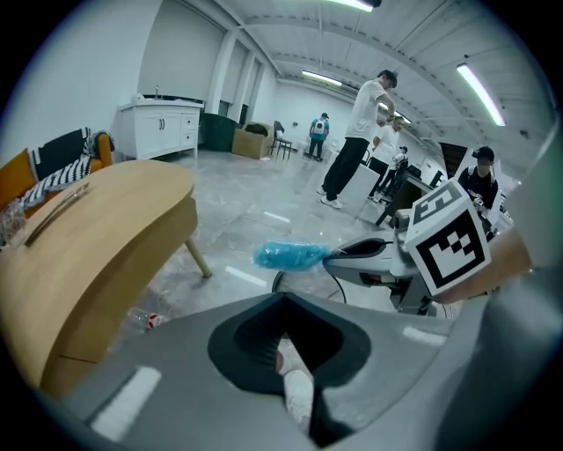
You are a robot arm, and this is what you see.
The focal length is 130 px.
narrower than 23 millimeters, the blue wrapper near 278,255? no
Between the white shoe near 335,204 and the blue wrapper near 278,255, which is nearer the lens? the blue wrapper
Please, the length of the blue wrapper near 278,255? about 101 millimeters
